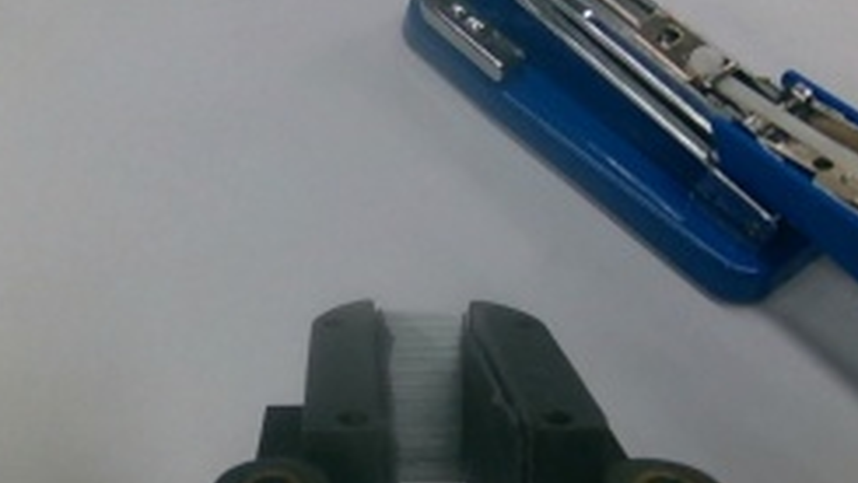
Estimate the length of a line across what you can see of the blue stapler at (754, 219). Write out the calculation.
True size ≈ 4.9 cm
Opposite edges: (708, 292), (833, 98)
Size in pixels = sqrt((833 - 708)^2 + (292 - 98)^2) = 231 px
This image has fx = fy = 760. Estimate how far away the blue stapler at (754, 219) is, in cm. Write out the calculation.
Distance from the camera = focal length * true size / size in pixels = 760 * 4.9 / 231 = 16.1 cm
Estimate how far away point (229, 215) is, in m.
0.21
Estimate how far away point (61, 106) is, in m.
0.23
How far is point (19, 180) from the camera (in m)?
0.22
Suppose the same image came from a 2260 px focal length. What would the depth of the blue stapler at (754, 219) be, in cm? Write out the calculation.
Distance from the camera = focal length * true size / size in pixels = 2260 * 4.9 / 231 = 47.9 cm
